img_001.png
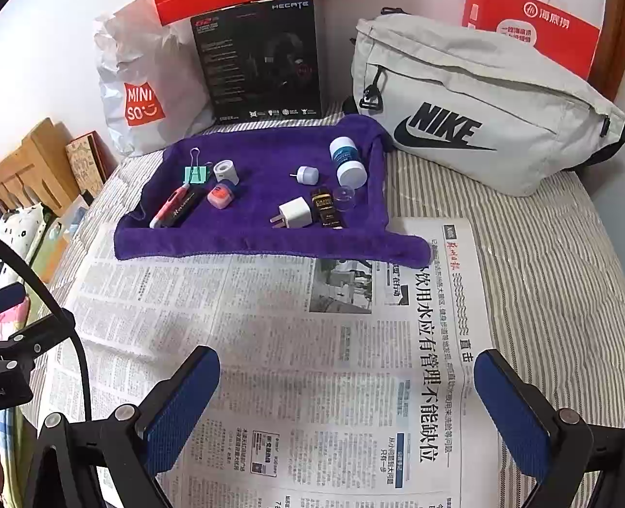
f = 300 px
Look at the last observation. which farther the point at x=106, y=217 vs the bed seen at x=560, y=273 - The point at x=106, y=217
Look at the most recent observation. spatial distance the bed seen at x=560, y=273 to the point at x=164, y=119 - 649 millimetres
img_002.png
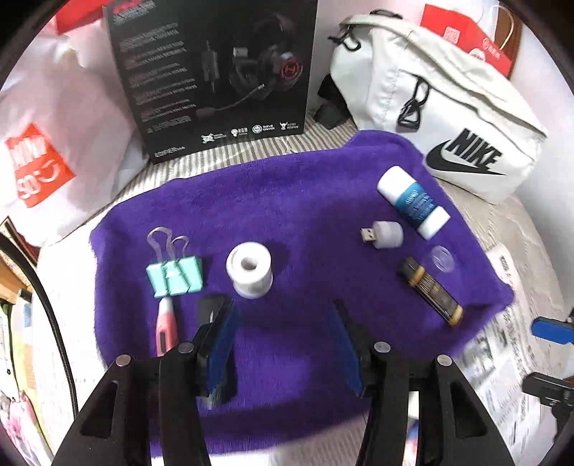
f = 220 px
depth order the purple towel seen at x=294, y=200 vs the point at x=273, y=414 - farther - The purple towel seen at x=294, y=200
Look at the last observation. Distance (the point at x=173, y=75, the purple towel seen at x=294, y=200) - 187 millimetres
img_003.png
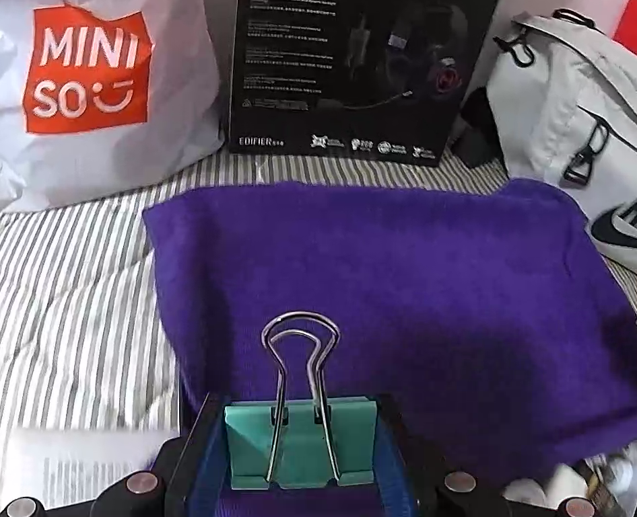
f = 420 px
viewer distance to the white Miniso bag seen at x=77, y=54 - 195 millimetres
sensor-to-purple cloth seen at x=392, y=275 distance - 284 millimetres
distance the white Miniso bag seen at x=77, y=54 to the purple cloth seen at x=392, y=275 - 252 millimetres
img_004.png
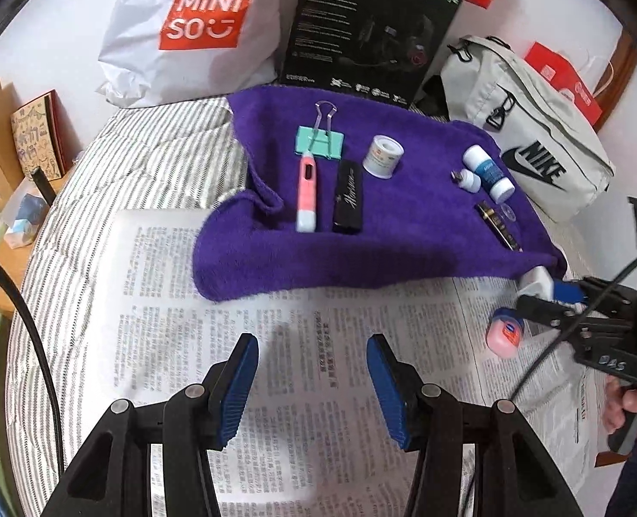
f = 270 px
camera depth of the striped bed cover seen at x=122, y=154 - 199 millimetres
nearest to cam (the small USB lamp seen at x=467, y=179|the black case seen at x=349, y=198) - The black case
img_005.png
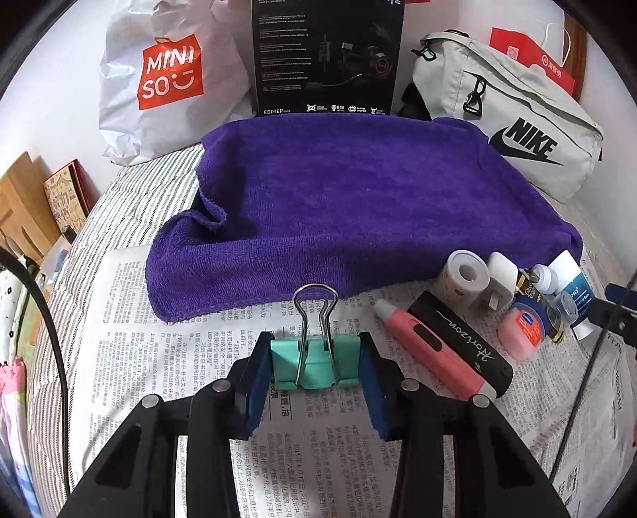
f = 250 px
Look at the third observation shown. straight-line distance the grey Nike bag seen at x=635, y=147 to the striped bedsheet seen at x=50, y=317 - 494 millimetres
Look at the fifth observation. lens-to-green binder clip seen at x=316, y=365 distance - 106 millimetres
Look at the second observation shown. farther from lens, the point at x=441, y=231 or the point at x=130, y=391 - The point at x=441, y=231
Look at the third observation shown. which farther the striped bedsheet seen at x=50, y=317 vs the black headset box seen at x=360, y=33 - The black headset box
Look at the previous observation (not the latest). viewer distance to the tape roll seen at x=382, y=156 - 220 millimetres
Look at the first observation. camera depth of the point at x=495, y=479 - 161 millimetres
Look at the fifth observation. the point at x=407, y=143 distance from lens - 254 millimetres
